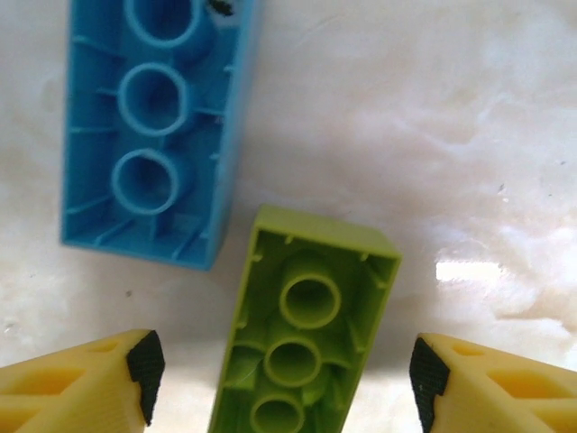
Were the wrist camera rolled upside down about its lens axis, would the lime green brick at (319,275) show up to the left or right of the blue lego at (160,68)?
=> Left.
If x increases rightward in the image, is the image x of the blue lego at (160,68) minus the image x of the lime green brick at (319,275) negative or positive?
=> Negative.
